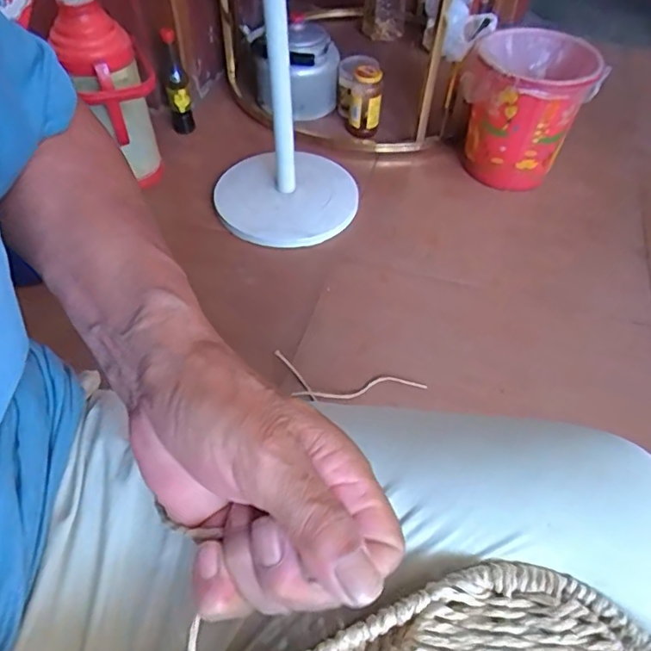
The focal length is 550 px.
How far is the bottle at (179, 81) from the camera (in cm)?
127.2
